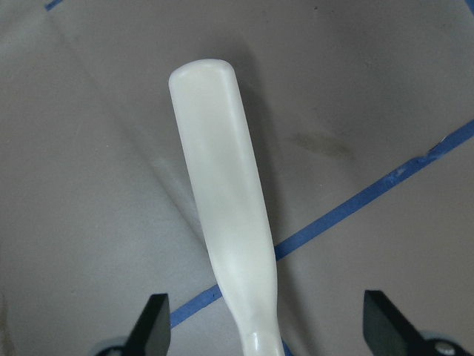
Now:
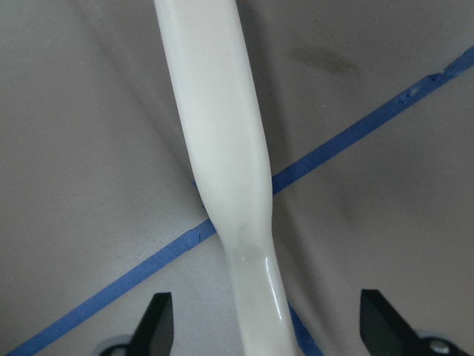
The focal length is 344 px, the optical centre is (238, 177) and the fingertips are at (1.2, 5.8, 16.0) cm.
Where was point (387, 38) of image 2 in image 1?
[377, 125]
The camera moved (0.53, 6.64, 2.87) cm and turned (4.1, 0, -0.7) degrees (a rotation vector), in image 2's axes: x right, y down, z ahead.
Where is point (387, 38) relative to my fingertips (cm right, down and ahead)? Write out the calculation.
Match in image 1: (377, 125)
Lens distortion: small
Corrected for the turn = (377, 125) rotated by (-4.1, 0, 0.7) degrees = (376, 152)
Shift in y = 152 - 38 = 114 px
Pixels from centre = 152 - 177 = -25 px
Depth = (focal length × move down - pixels from centre × move ahead) / shift = (344 × 6.64 - (-25) × 2.87) / 114 = (2284.16 - (-71.75)) / 114 = 2355.91 / 114 = 20.7 cm
Right of the camera = (x - centre x) × depth / focal length = (387 - 238) × 20.7 / 344 = 9.0 cm
Down from the camera = (y - centre y) × depth / focal length = (38 - 177) × 20.7 / 344 = -8.4 cm
From the fingertips = (right, down, depth) - fingertips = (9.0, -8.4, 20.7) - (1.2, 5.8, 16.0) = (7.8, -14.2, 4.7) cm
Between the fingers? no
